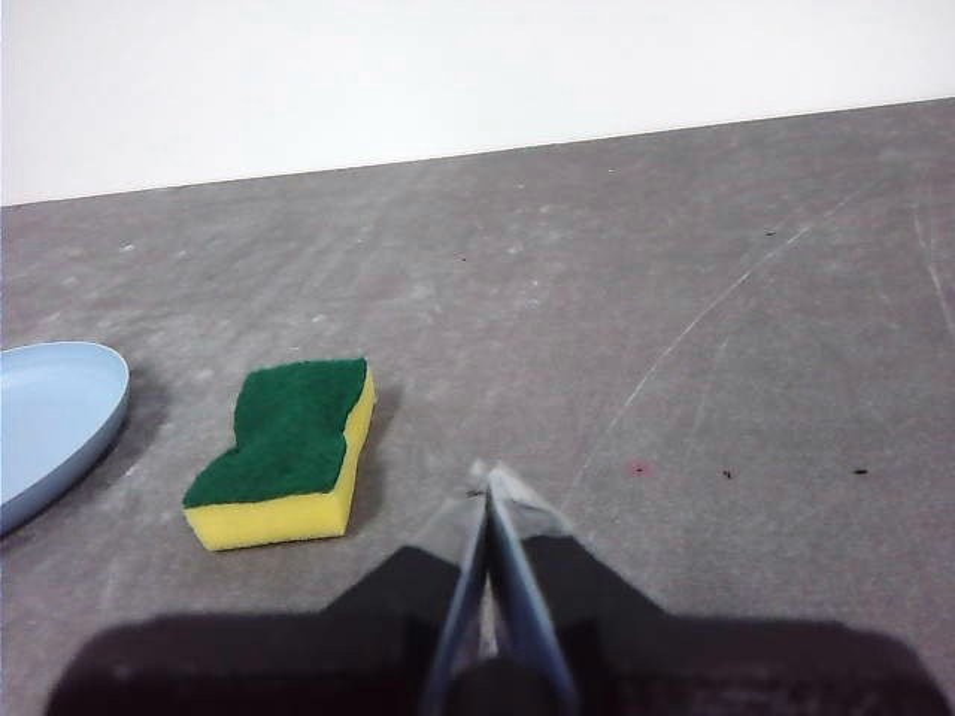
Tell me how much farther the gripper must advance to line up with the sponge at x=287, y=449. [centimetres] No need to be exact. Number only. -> 16
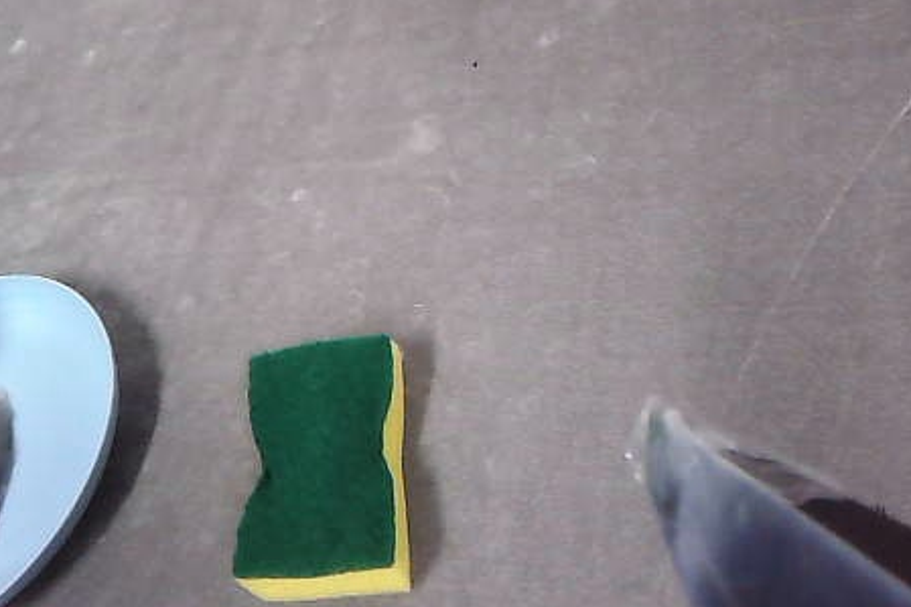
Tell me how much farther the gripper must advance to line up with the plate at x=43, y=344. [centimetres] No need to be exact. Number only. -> 33
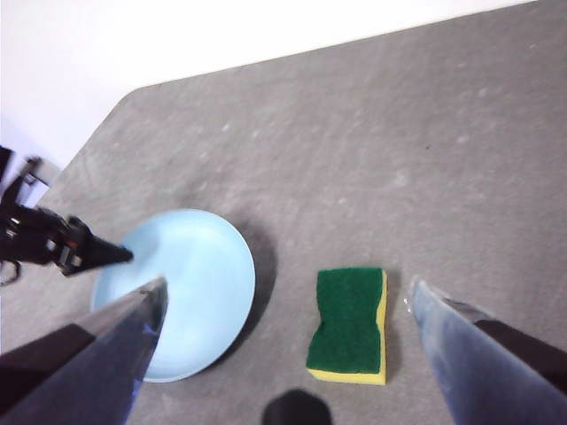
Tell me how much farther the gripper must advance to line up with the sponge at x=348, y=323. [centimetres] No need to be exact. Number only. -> 18
